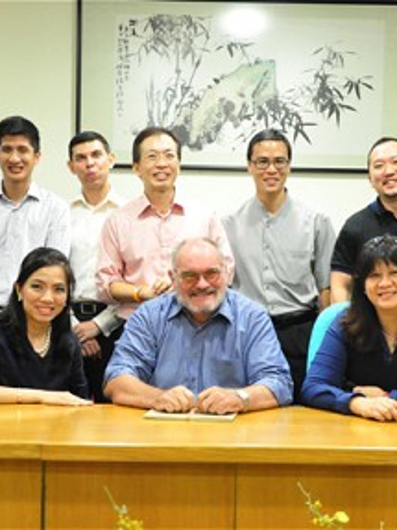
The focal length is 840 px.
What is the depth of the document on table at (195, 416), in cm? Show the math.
Endpoints: (143, 414), (235, 418)
Actual span: about 23.9 cm
Span in the image = sqrt((235 - 143)^2 + (418 - 414)^2) = 92 px
Depth = focal length * actual span / span in the image = 840 * 23.9 / 92 = 218.2 cm
